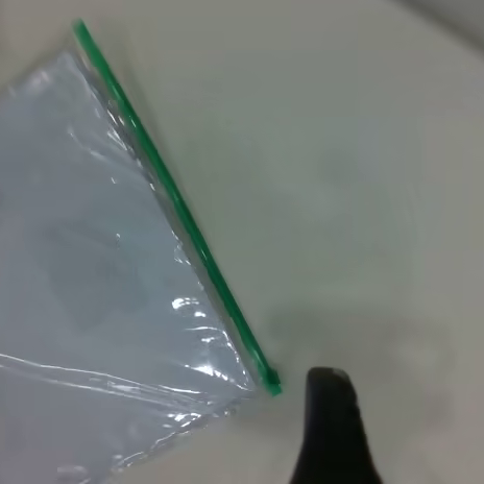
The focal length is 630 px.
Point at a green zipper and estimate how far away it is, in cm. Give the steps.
Position in the image: (269, 374)
Edges: (77, 21), (279, 393)
Apparent span = √((279 - 77)² + (393 - 21)²) = 423 px
True span ≈ 34.3 cm
Distance = focal length · true span / apparent span = 630 · 34.3 / 423 = 51.1 cm
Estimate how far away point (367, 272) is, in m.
0.502
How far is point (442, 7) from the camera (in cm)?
52.3
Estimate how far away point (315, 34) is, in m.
0.522
